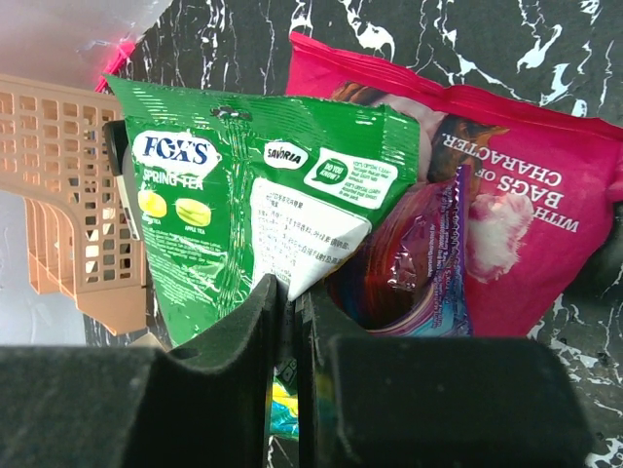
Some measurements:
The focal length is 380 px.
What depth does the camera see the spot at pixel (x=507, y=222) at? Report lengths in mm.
152mm.
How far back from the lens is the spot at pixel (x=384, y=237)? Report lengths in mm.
150mm.
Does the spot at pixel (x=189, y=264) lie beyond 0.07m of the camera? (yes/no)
Yes.
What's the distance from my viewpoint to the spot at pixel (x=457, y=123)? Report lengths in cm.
16.2cm.
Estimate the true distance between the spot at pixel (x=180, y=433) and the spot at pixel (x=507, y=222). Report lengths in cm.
14.6cm.
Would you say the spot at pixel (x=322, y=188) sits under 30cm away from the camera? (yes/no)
Yes.
